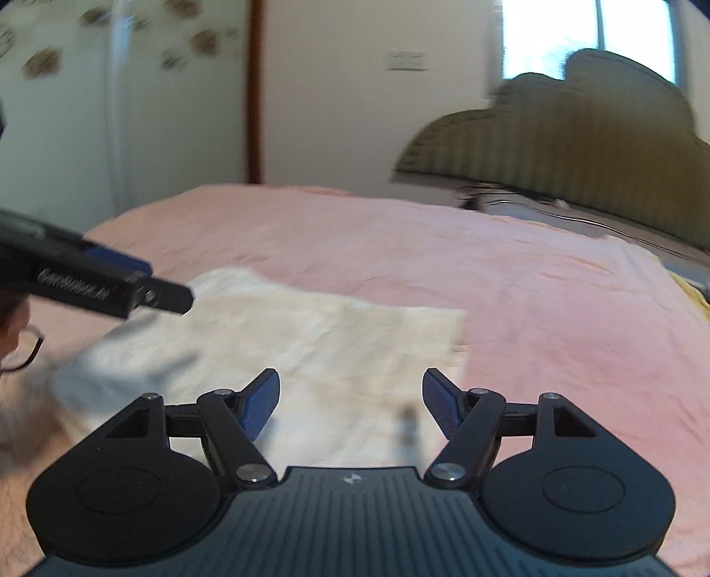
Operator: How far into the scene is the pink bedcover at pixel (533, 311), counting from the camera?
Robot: 34.4 cm
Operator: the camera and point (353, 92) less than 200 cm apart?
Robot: Yes
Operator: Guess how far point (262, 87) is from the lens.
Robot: 141.9 cm
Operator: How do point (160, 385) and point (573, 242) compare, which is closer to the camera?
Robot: Point (160, 385)
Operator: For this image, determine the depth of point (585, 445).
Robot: 5.6 cm
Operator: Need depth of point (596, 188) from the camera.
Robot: 112.7 cm
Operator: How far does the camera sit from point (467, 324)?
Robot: 32.0 cm
